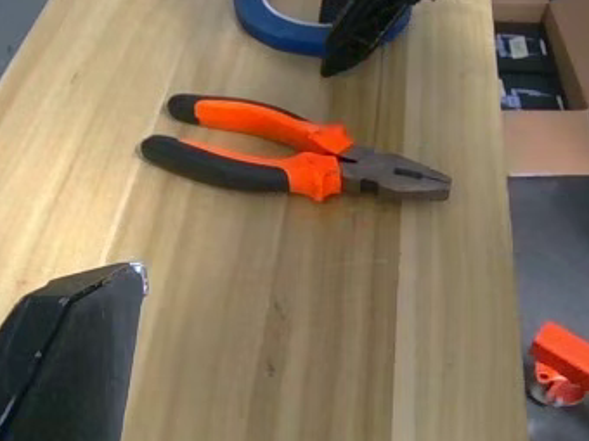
### How far off is point <504, 312> from whoever took this picture? In cm, please.
30.5 centimeters

### depth of point <236, 336>
In cm, please.
30.0 centimeters

### Looking at this photo, is point <155, 370> or point <293, 26> farther from where the picture was taken?
Point <293, 26>

